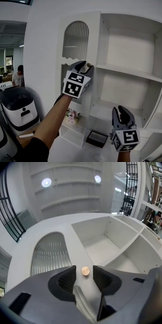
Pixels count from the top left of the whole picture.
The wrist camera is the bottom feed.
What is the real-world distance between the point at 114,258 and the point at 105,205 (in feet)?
18.61

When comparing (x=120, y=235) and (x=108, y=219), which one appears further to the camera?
(x=108, y=219)

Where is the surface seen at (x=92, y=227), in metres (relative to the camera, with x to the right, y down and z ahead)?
(0.108, -0.144, 0.416)

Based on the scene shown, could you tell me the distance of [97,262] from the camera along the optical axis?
14.20 inches

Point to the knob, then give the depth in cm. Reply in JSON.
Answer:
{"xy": [85, 271], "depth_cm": 9.9}

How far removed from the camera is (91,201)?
3.54 metres

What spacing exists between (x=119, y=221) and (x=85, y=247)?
0.39 meters

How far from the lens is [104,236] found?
54.5 cm

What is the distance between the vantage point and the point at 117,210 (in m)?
4.01

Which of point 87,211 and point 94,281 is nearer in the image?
point 94,281

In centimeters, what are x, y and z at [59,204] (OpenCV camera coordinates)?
(-174.4, -298.7, 298.3)

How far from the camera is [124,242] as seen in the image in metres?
0.33

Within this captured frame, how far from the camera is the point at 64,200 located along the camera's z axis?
2946 mm

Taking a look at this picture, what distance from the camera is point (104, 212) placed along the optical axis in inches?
165.86

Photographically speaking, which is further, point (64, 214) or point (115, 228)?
point (64, 214)

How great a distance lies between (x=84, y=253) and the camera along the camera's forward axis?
0.15 metres

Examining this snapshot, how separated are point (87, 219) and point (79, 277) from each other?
37.9cm

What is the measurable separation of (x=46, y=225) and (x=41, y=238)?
1.12 metres
